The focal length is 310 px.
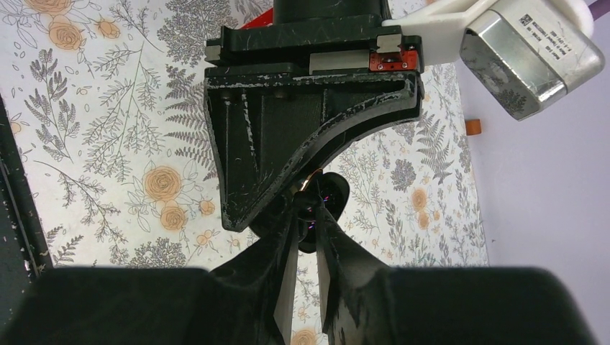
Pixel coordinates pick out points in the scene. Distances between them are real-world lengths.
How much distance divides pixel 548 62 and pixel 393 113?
0.073m

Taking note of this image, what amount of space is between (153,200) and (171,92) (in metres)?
0.126

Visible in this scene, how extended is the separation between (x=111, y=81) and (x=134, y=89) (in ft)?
0.074

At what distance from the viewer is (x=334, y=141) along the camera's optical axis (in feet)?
0.597

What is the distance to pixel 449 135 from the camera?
0.619 metres

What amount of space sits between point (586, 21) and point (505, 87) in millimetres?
30

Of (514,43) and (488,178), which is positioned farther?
(488,178)

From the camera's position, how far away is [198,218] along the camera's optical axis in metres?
0.371

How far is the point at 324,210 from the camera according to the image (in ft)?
0.443

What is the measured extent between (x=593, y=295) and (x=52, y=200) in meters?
0.825

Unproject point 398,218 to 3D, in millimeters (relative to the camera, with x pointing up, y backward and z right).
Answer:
(-73, -540, 157)

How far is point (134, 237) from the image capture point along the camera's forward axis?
33.7 centimetres

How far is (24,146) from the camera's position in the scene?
0.293 meters

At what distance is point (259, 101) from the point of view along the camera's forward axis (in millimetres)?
156

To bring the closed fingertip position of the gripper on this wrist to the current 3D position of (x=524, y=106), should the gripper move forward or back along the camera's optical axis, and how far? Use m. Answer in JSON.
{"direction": "back", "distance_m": 0.028}

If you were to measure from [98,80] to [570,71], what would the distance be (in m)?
0.385

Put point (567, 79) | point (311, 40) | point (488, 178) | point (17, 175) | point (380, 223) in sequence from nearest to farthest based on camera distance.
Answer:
point (567, 79) < point (311, 40) < point (17, 175) < point (380, 223) < point (488, 178)

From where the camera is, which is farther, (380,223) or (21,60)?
(380,223)

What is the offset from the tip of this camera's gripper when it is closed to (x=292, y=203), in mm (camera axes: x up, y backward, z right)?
(4, -15, -7)

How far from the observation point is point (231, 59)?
14.7 cm

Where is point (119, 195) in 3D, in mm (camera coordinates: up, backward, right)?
(-20, -330, -202)

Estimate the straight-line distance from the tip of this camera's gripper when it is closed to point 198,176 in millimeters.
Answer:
259

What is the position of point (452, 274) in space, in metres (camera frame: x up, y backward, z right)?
(-0.010, -0.033, 0.015)

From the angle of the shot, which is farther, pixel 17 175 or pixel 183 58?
pixel 183 58

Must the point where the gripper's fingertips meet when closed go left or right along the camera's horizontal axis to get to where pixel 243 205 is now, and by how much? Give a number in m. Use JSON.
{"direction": "left", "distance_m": 0.034}

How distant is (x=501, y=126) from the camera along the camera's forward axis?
61.4cm

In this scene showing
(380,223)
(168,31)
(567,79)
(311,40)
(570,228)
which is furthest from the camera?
(570,228)
